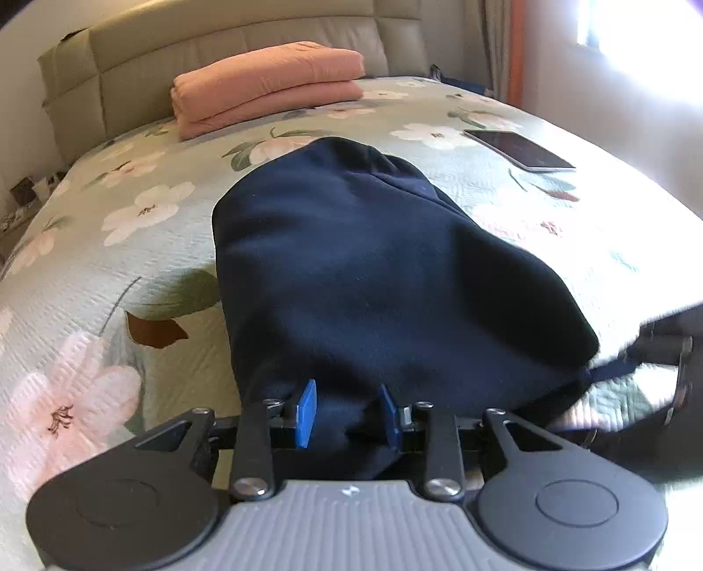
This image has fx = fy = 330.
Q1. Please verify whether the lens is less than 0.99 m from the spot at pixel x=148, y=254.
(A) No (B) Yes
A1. (B) Yes

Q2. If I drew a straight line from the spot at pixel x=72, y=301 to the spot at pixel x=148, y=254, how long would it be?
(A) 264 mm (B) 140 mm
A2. (B) 140 mm

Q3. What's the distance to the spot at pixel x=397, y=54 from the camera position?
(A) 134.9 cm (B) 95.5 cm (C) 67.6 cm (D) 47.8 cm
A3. (A) 134.9 cm

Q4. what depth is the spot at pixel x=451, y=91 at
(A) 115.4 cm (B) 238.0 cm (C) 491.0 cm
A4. (A) 115.4 cm

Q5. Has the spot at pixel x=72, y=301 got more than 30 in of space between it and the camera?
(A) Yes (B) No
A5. (B) No

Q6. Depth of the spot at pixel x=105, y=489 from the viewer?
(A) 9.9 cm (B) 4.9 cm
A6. (B) 4.9 cm

